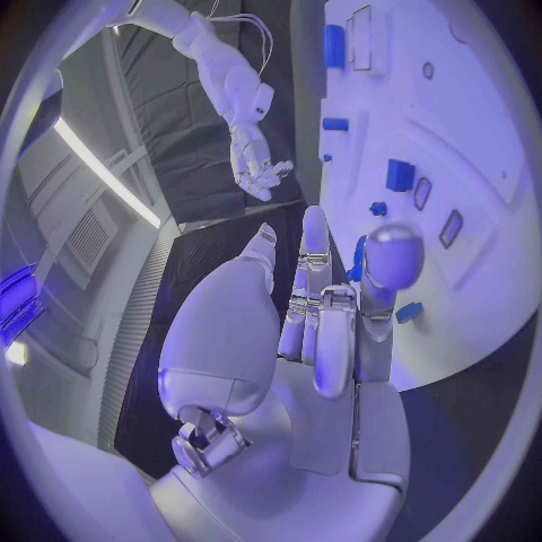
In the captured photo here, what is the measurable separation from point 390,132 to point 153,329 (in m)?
1.376

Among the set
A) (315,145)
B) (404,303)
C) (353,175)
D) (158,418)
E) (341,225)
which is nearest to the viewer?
(404,303)

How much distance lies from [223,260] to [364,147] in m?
1.016

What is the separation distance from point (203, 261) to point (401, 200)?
1181 mm

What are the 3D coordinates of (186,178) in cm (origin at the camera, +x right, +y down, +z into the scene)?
(-72.8, -62.7, 109.3)

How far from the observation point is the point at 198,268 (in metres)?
1.077

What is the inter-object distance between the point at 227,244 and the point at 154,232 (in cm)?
154.2

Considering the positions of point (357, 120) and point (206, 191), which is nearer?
point (357, 120)

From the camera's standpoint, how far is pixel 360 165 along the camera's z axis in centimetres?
18.2

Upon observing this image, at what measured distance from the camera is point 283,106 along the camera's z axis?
79.6cm

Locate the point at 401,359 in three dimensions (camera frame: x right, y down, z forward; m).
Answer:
(0.155, 0.086, 0.136)

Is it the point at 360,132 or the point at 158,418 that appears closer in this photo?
the point at 360,132

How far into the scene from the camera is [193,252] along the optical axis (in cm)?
117.3

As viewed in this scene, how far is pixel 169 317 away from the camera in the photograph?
927 mm

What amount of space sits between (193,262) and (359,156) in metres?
1.206

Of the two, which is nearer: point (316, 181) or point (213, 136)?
point (316, 181)

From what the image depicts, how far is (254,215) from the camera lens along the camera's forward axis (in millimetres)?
1257

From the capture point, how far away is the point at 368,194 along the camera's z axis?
0.179 meters

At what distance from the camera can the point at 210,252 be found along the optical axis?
1127 mm

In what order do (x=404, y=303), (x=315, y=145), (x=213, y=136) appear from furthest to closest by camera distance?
(x=213, y=136)
(x=315, y=145)
(x=404, y=303)

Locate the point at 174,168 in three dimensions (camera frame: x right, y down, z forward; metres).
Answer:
(-0.824, -0.688, 1.023)

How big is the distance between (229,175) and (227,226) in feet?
1.108

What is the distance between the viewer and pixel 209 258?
110.2 cm
